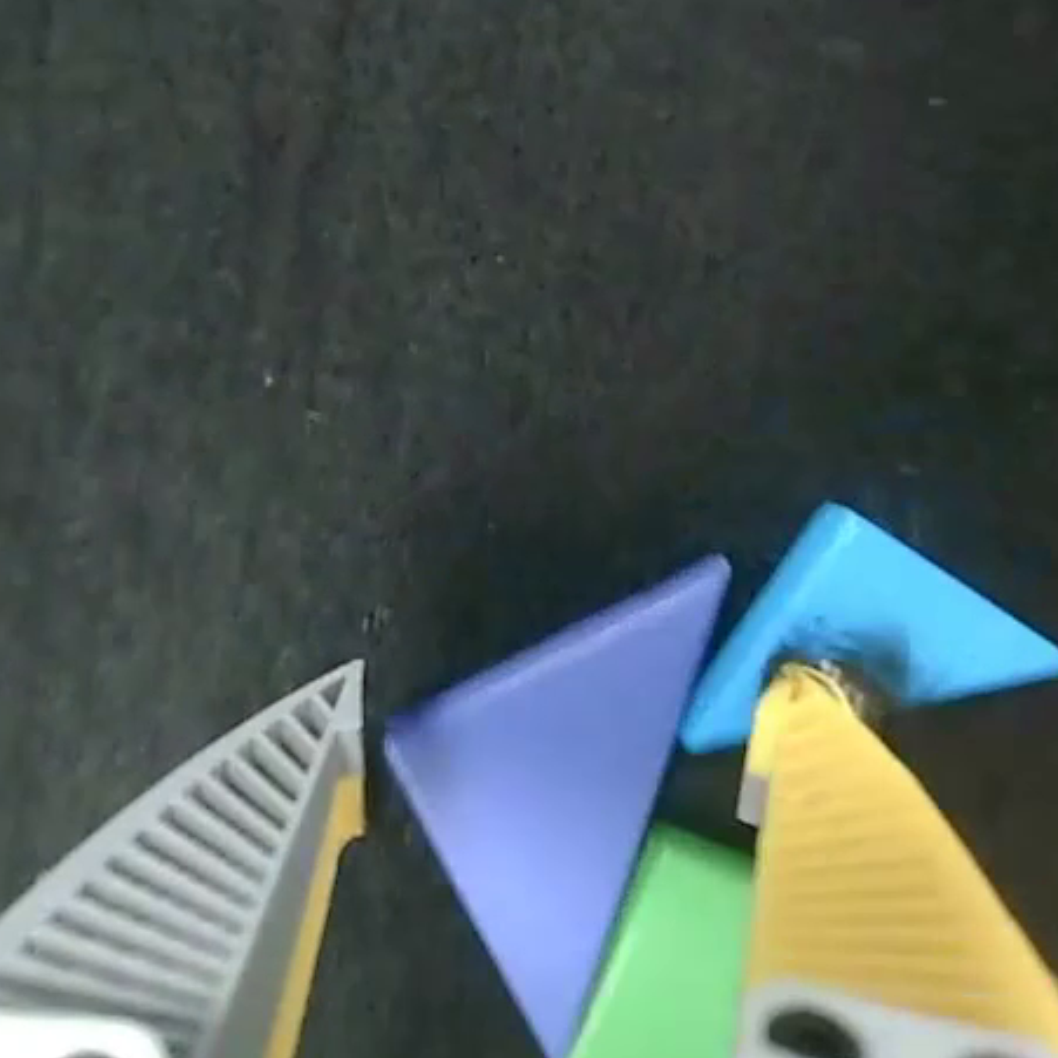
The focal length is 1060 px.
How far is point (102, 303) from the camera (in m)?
0.13
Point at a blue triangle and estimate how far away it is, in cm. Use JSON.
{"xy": [885, 629], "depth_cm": 12.5}
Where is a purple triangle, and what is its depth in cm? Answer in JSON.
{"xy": [559, 780], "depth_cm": 12.4}
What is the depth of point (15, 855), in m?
0.14
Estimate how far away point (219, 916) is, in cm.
8.8
